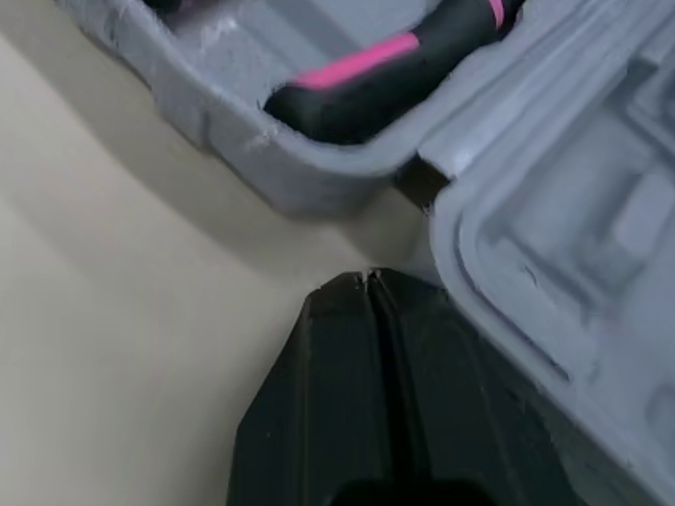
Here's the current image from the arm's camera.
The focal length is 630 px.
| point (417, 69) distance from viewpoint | 11 cm |
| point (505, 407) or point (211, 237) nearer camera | point (505, 407) |
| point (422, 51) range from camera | 11 cm |
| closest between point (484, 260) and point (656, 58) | point (484, 260) |
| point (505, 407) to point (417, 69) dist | 7 cm |
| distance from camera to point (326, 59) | 12 cm |
